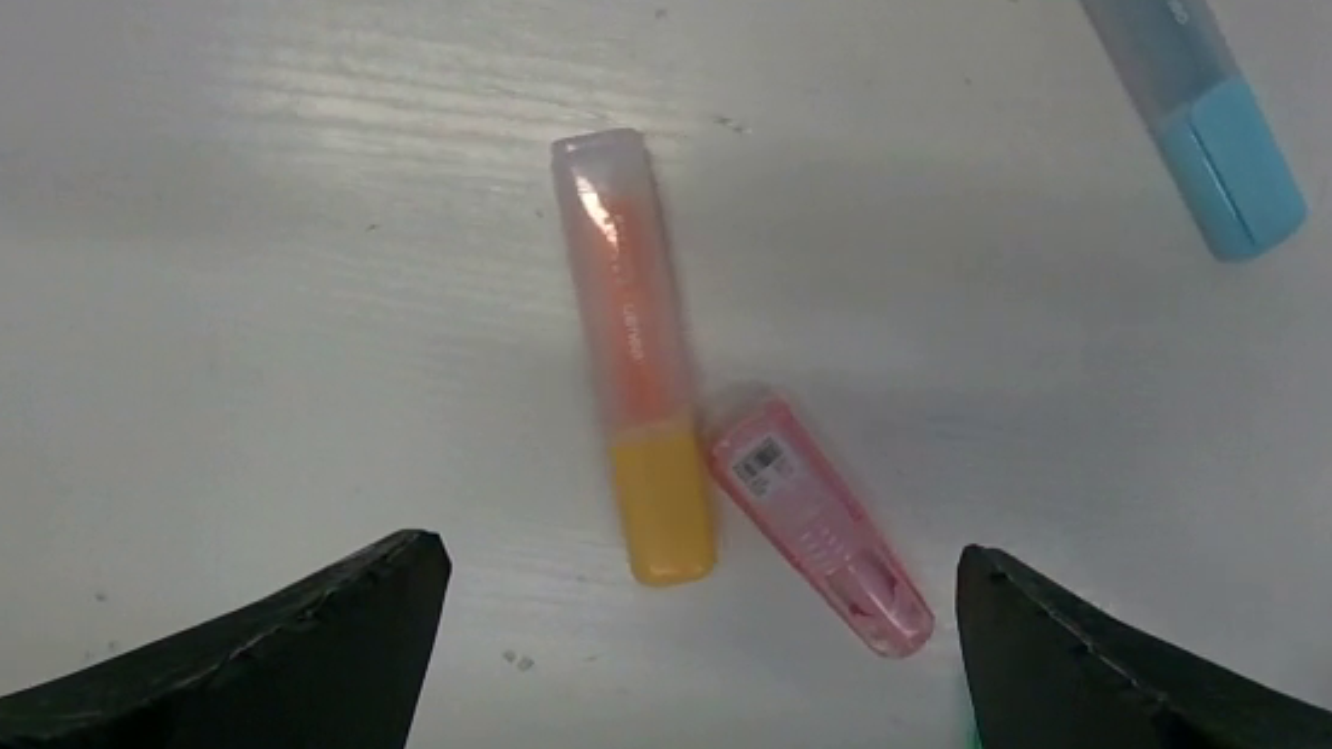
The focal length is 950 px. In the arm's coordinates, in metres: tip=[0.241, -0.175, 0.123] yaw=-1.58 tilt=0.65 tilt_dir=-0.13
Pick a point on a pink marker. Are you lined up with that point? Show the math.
Pink marker: pixel (772, 469)
Spot straight below the gripper: (675, 431)
Offset right in the image ≈ 0.025 m
Offset up in the image ≈ -0.011 m
Image right, in the arm's axes = (cos(yaw), sin(yaw)) = (cos(-1.58), sin(-1.58)) = (-0.009, -1.000)
Image up, in the arm's axes = (-sin(yaw), cos(yaw)) = (1.000, -0.009)
Move = offset right × image right + offset up × image up = 0.025 × (-0.009, -1.000) + (-0.011) × (1.000, -0.009) = (-0.011, -0.025) m
Goal = tip + move = (0.241, -0.175) + (-0.011, -0.025) = (0.230, -0.200) m
Distance to move = √((-0.011)² + (-0.025)²) = 0.027 m
Lined up (within 0.02 m)? 0.027 ≥ 0.02, so no
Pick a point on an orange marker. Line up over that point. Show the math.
Orange marker: pixel (605, 192)
Spot straight below the gripper: (675, 431)
Offset right in the image ≈ -0.017 m
Offset up in the image ≈ 0.060 m
Image right, in the arm's axes = (cos(yaw), sin(yaw)) = (cos(-1.58), sin(-1.58)) = (-0.009, -1.000)
Image up, in the arm's axes = (-sin(yaw), cos(yaw)) = (1.000, -0.009)
Move = offset right × image right + offset up × image up = -0.017 × (-0.009, -1.000) + 0.060 × (1.000, -0.009) = (0.060, 0.016) m
Goal = tip + move = (0.241, -0.175) + (0.060, 0.016) = (0.301, -0.159) m
Distance to move = √(0.060² + 0.016²) = 0.062 m
Lined up to begin with (within 0.02 m)? 0.062 ≥ 0.02, so no
